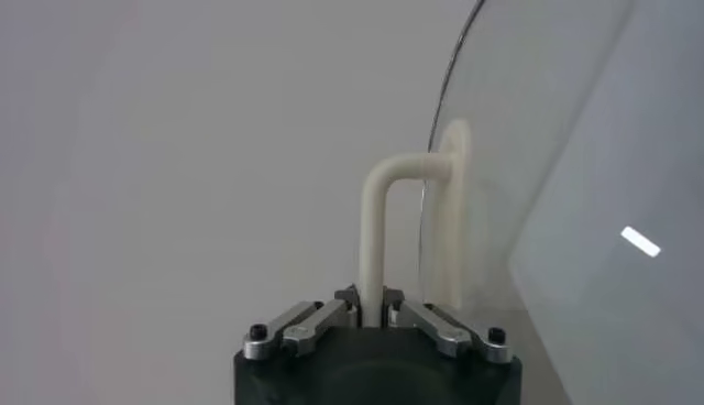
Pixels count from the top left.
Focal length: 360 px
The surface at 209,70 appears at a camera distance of 49.8 cm.
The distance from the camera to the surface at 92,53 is 49.5 cm.
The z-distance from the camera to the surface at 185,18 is 47.1 cm.
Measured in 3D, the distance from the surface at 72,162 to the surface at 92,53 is 16.8 cm.
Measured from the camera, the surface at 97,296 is 62.4 cm away.
